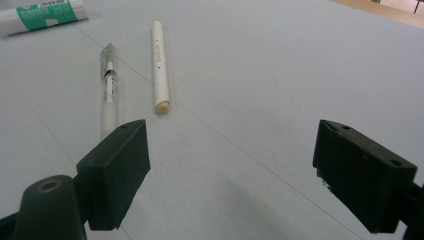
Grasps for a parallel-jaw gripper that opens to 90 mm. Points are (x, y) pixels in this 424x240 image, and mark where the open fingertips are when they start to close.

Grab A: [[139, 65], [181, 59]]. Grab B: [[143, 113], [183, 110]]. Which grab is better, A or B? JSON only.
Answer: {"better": "A", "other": "off_balance"}

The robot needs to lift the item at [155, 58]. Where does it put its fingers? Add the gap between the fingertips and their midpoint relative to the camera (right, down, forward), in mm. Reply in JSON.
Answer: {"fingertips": [[143, 63], [176, 59]], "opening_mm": 34, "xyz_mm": [-54, -61, 229]}

